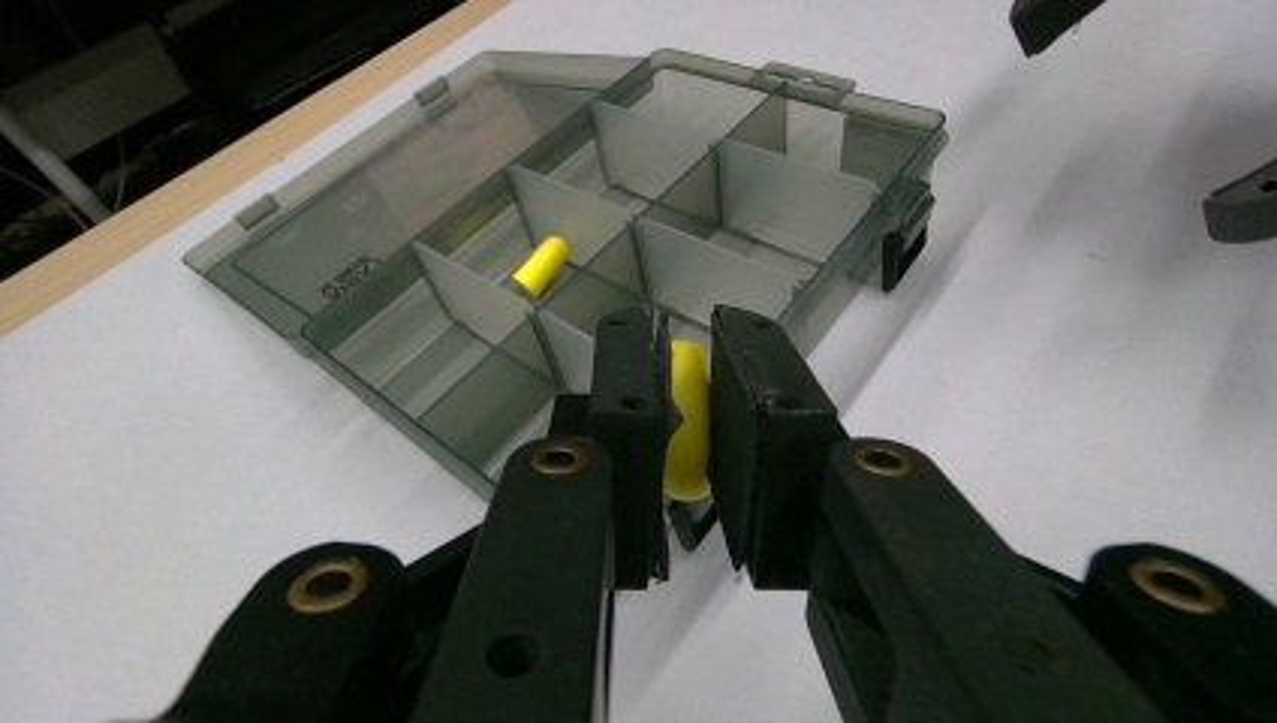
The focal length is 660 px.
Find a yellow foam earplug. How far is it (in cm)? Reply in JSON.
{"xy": [688, 384], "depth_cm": 9.7}
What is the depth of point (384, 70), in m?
0.47
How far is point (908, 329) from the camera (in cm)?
22.3
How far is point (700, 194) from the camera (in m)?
0.24
